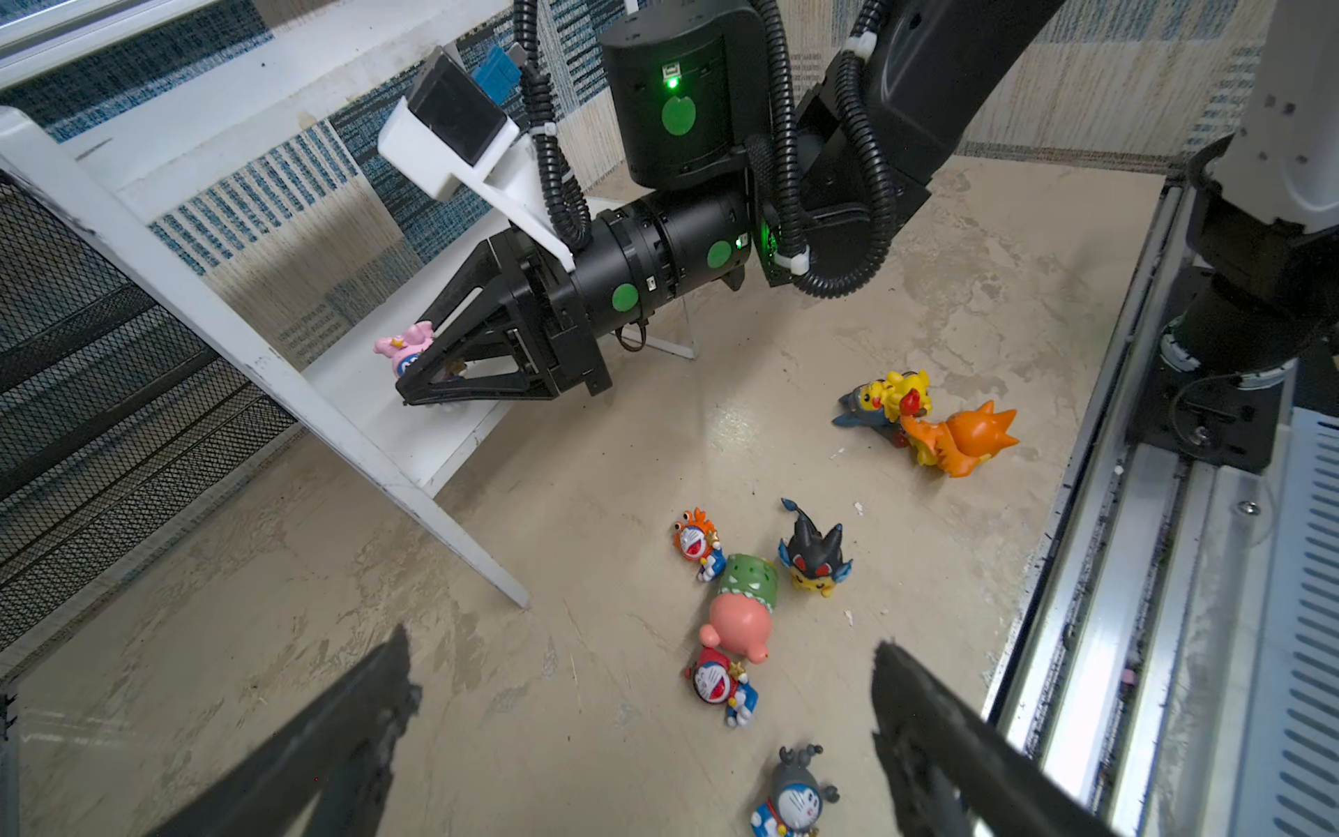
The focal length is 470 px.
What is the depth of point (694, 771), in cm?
29.8
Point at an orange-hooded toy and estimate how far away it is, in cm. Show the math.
Pixel: (969, 437)
Opposite edges: (958, 413), (967, 475)
Size in the image = √((967 - 958)² + (475 - 413)²) = 63 px
Actual size ≈ 4.4 cm
Depth = focal length · actual size / size in the image = 470 · 4.4 / 63 = 32.8 cm
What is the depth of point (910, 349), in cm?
45.2
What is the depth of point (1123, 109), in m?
0.536
